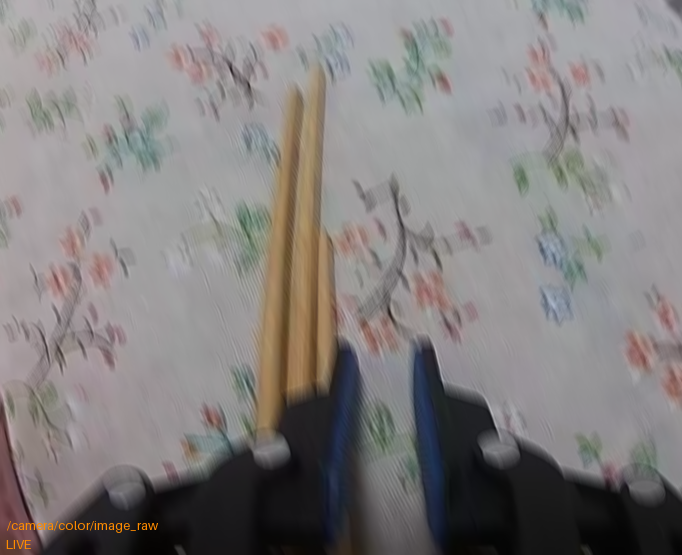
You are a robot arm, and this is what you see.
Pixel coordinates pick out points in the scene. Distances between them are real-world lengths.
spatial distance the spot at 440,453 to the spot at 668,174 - 13.7 cm
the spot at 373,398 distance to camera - 12.7 cm
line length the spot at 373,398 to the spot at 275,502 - 5.9 cm
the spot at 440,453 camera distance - 8.0 cm
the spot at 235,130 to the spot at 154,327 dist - 7.6 cm
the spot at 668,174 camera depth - 14.1 cm
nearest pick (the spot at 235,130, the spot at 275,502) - the spot at 275,502
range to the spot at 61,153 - 17.0 cm
